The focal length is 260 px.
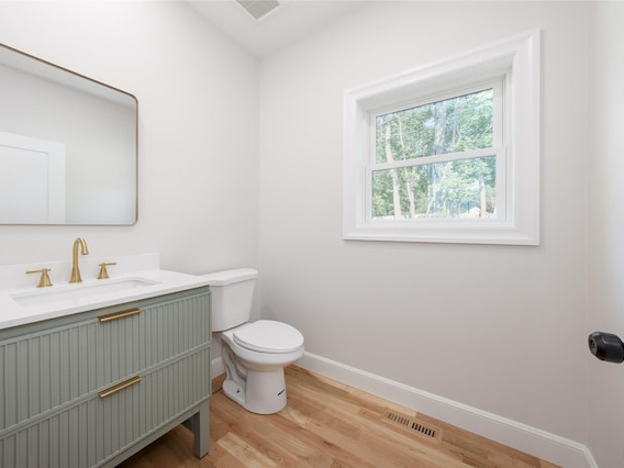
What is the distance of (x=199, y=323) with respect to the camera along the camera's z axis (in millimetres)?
1283

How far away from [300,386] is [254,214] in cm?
137

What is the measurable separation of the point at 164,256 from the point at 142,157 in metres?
0.61

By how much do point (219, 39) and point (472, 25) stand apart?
5.53 feet

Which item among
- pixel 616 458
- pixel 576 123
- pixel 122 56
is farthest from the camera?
pixel 122 56

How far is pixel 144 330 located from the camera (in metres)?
1.08

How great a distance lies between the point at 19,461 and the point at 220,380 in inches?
46.9

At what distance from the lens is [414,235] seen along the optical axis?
1604mm

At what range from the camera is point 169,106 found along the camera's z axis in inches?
66.2

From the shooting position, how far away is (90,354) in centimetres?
93

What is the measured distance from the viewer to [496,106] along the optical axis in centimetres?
151

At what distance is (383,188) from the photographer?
74.2 inches

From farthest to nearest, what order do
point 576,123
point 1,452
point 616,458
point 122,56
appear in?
point 122,56
point 576,123
point 616,458
point 1,452

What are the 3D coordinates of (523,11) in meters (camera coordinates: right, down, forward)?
(1.04, -1.09, 1.29)

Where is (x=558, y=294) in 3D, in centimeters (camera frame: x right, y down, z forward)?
(117, 29, 124)

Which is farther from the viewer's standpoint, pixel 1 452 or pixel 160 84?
pixel 160 84

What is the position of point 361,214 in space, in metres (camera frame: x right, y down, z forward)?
(0.36, -0.14, 1.88)

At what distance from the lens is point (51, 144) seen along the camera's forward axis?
125 cm

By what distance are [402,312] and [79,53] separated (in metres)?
2.25

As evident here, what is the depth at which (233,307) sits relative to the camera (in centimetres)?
176

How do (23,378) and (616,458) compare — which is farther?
(616,458)

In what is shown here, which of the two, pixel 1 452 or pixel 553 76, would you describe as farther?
pixel 553 76

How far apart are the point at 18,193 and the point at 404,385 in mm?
2240
